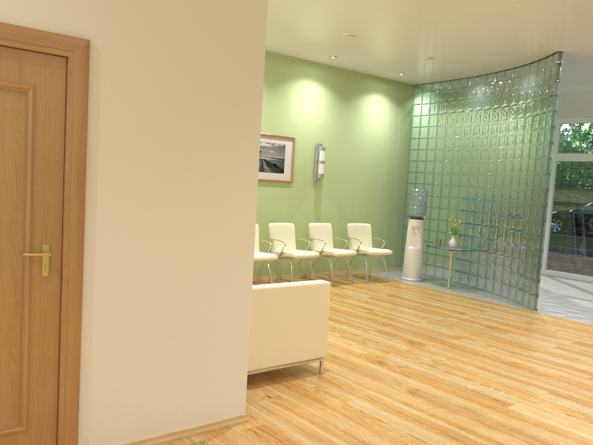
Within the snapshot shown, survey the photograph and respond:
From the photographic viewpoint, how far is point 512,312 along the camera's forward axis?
24.5ft

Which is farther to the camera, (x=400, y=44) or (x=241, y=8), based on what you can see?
(x=400, y=44)

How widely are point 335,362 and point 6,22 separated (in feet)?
11.5

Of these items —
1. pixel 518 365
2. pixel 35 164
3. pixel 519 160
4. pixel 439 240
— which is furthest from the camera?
pixel 439 240

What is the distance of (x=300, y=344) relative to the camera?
4.39 m

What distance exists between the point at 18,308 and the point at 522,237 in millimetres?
7000

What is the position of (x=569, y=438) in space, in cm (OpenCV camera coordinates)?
(173, 136, 365)

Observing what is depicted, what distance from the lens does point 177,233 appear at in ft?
10.5

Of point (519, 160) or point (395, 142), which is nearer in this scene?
point (519, 160)

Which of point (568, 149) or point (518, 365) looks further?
point (568, 149)

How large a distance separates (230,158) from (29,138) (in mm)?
1090

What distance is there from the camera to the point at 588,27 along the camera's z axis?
6271mm

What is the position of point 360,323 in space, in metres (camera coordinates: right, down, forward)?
(0.70, 1.11, 6.36)

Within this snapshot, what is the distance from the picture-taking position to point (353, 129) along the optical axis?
31.4 ft

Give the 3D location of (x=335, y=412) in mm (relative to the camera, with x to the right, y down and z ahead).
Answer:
(258, 1260, 3820)

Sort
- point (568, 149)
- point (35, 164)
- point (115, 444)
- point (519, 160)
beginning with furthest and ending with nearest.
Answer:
point (568, 149)
point (519, 160)
point (115, 444)
point (35, 164)

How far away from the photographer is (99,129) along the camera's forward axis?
9.40 ft

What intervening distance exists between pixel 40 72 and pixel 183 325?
150 centimetres

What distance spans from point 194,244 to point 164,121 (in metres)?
0.70

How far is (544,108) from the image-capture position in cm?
769

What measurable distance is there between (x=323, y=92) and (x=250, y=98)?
589 centimetres

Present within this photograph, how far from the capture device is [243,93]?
3.37m

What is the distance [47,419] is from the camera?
2.84m
